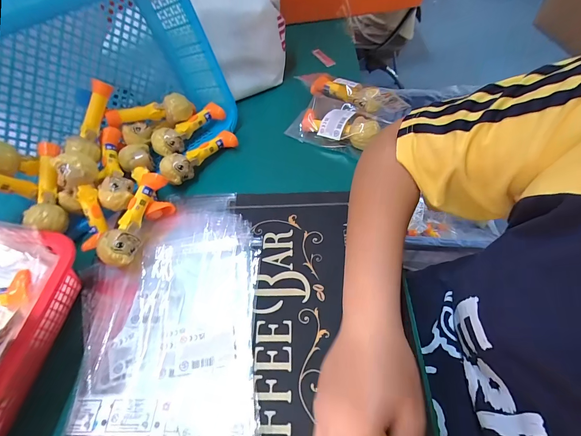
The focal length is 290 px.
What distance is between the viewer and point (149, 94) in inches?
18.09

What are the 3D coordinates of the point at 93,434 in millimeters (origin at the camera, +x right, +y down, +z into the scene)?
(-179, 196, 260)

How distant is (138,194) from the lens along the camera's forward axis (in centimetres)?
37.2

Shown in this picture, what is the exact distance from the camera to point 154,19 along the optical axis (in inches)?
16.59

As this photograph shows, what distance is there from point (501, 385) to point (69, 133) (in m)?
0.57

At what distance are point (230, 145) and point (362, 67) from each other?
105.9 centimetres

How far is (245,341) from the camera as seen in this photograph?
303mm

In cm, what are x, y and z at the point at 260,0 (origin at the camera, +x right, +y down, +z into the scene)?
(-5.1, -36.4, 48.0)

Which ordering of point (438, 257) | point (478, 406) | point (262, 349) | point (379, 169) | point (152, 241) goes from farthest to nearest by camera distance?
point (438, 257) → point (152, 241) → point (379, 169) → point (262, 349) → point (478, 406)

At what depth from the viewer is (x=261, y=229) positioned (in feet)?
1.24

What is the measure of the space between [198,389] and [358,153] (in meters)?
0.36

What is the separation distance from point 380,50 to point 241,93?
114.3 centimetres

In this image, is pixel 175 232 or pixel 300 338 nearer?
pixel 300 338

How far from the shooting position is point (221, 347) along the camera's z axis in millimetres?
297

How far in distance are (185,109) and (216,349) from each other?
1.118ft

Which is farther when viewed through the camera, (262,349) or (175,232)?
(175,232)

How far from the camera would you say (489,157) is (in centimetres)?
24.0

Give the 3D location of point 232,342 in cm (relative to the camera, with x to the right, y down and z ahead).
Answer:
(-6.1, 13.1, 30.0)

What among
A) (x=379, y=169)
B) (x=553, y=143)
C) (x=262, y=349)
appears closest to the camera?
(x=553, y=143)

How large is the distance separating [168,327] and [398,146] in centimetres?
31.4

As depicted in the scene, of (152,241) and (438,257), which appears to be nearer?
(152,241)

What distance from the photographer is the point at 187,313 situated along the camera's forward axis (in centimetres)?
31.5

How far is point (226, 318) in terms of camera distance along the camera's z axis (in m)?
0.32
